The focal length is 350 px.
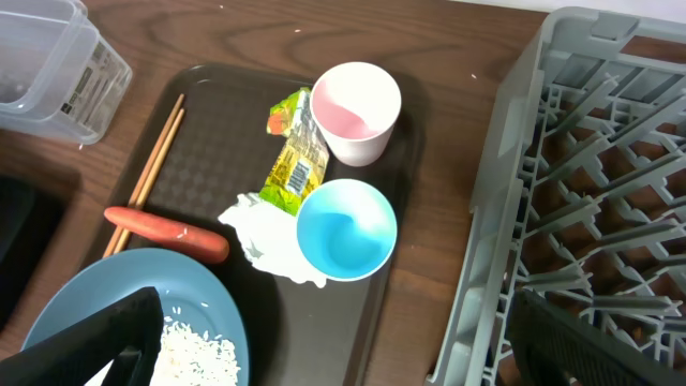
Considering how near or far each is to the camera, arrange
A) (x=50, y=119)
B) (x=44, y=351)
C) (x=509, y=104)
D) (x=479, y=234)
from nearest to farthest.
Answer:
(x=44, y=351)
(x=479, y=234)
(x=509, y=104)
(x=50, y=119)

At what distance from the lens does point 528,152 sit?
1.114ft

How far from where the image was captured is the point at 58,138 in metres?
0.406

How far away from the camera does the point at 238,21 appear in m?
0.443

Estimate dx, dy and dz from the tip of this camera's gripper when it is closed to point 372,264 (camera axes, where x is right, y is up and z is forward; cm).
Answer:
(2.6, -2.2, 17.6)

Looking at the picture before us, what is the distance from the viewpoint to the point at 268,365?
0.312 metres

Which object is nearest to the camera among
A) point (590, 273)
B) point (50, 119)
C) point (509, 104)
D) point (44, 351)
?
point (44, 351)

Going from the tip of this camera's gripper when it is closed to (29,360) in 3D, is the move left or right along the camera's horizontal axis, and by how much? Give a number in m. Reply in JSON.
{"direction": "left", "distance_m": 0.054}

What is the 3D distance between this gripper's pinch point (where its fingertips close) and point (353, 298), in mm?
236

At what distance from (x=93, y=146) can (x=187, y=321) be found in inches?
9.46

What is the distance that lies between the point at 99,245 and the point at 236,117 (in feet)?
0.647

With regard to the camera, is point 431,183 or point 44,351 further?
point 431,183

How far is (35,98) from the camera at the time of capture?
1.044 ft

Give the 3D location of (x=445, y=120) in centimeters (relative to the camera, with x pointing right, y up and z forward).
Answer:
(11.3, 7.5, 37.2)

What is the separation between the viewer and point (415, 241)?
1.100 ft

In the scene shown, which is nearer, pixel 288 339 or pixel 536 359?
pixel 536 359

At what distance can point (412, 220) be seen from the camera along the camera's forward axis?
13.46 inches

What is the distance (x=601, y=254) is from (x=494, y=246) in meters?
0.141

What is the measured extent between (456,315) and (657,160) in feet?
0.636

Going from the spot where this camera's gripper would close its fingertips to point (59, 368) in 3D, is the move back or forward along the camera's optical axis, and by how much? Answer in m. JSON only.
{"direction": "back", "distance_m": 0.032}

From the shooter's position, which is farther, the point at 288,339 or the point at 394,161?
the point at 394,161

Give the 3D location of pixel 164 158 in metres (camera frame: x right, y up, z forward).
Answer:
(-0.194, 0.036, 0.384)

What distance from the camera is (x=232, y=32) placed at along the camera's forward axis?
0.439 m

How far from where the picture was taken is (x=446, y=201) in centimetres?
34.5

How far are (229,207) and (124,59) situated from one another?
0.268m

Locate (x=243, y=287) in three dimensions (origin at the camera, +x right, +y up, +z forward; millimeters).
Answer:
(-92, -93, 335)
